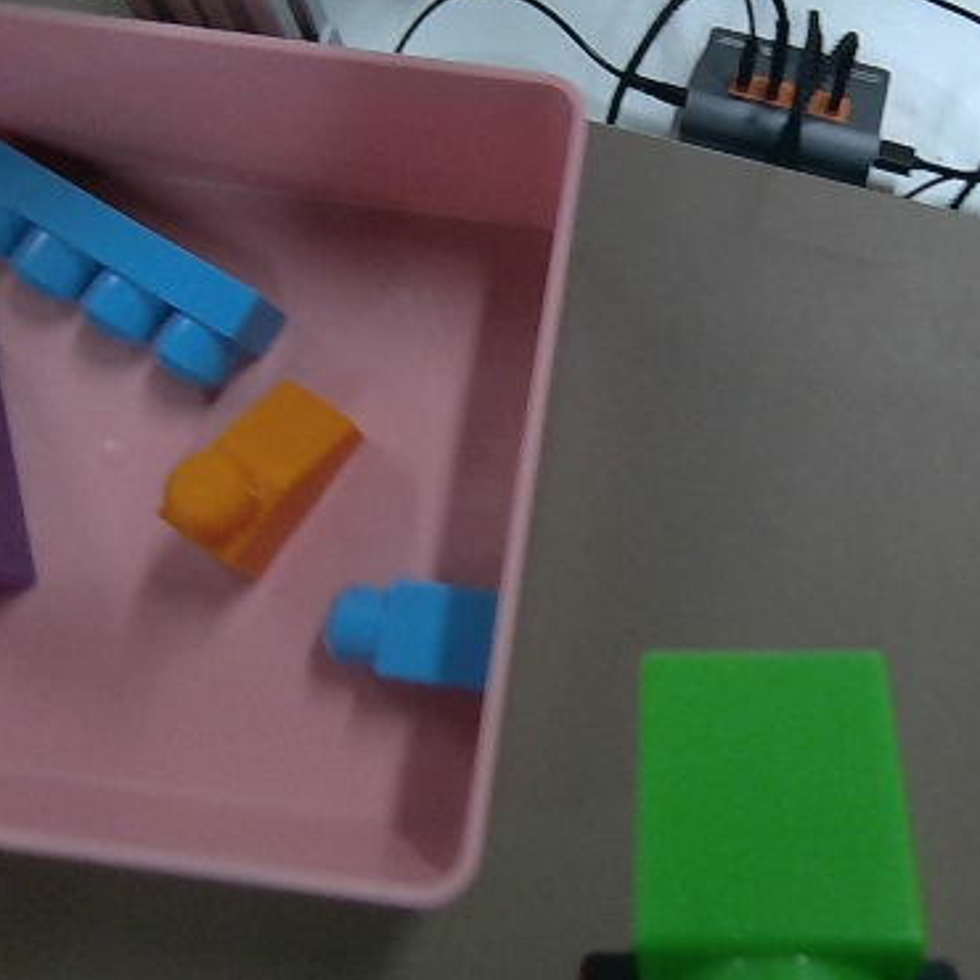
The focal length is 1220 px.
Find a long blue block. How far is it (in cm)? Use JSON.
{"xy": [78, 250], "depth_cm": 44.0}
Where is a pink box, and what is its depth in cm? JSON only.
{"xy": [149, 711], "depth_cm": 41.9}
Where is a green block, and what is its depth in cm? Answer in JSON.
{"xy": [774, 838], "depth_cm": 14.1}
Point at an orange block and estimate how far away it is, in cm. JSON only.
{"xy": [237, 499], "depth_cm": 39.7}
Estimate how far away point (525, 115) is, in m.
0.405
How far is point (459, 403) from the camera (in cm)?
45.6
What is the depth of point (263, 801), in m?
0.411
